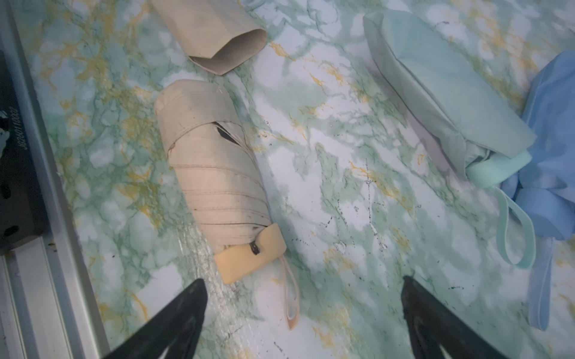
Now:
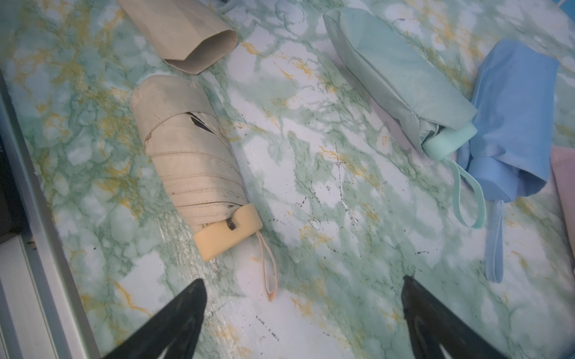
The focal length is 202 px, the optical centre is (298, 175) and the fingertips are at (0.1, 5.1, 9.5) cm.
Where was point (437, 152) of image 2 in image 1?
[484, 179]
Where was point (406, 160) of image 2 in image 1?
[443, 183]
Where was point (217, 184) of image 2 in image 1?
[242, 204]
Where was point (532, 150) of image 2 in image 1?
out of view
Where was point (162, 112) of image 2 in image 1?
[187, 121]
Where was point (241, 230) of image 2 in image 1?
[264, 255]
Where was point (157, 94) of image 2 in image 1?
[182, 100]
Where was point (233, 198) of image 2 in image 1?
[258, 219]
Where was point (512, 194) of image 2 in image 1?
[567, 232]
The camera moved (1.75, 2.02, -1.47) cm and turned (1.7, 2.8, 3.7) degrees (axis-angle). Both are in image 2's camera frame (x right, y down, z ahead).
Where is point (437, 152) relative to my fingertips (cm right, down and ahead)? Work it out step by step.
Match in image 1: (484, 179)
Lens distortion: small
With the camera's turn undone = (484, 179) rotated by (-1.7, -2.8, -3.7) degrees = (467, 173)
Disparity in x = 467 - 437 = 30 px
Pixels from centre = 467 - 298 = 169 px
Depth = (focal length × move right - pixels from centre × move ahead) / disparity = (202 × 1.75 - 169 × (-1.47)) / 30 = (353.5 - (-248.43)) / 30 = 601.93 / 30 = 20.1 cm
Right of the camera = (x - centre x) × depth / focal length = (437 - 298) × 20.1 / 202 = 13.8 cm
Down from the camera = (y - centre y) × depth / focal length = (152 - 175) × 20.1 / 202 = -2.3 cm
From the fingertips = (right, down, depth) - fingertips = (13.8, -2.3, 20.1) - (0.1, 5.1, 9.5) = (13.7, -7.4, 10.6) cm
If I closed now, would that point be between the fingertips? no
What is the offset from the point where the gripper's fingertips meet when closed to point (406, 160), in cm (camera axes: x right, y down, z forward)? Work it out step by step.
Match in image 1: (443, 183)
Lens distortion: small
With the camera's turn undone = (443, 183) rotated by (-1.7, -2.8, -3.7) degrees = (429, 180)
Disparity in x = 429 - 406 = 23 px
Pixels from centre = 429 - 298 = 131 px
Depth = (focal length × move right - pixels from centre × move ahead) / disparity = (202 × 1.75 - 131 × (-1.47)) / 23 = (353.5 - (-192.57)) / 23 = 546.07 / 23 = 23.7 cm
Right of the camera ≈ 12.6 cm
Down from the camera ≈ -1.6 cm
From the fingertips = (right, down, depth) - fingertips = (12.6, -1.6, 23.7) - (0.1, 5.1, 9.5) = (12.5, -6.7, 14.2) cm
If I closed now, would that point be between the fingertips? no
